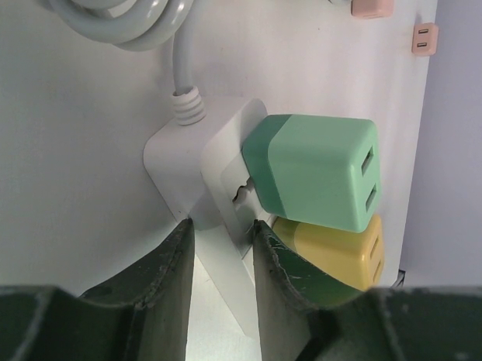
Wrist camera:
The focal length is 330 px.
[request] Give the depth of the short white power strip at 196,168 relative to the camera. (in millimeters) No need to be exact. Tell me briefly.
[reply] It's about 117 mm away.
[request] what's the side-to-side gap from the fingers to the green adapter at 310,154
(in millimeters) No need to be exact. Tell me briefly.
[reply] It's 30 mm to the right.
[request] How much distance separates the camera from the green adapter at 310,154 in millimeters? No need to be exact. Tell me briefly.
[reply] I'd say 113 mm.
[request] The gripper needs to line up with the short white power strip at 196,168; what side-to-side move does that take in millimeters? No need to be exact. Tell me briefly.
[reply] It comes to 9 mm to the left.
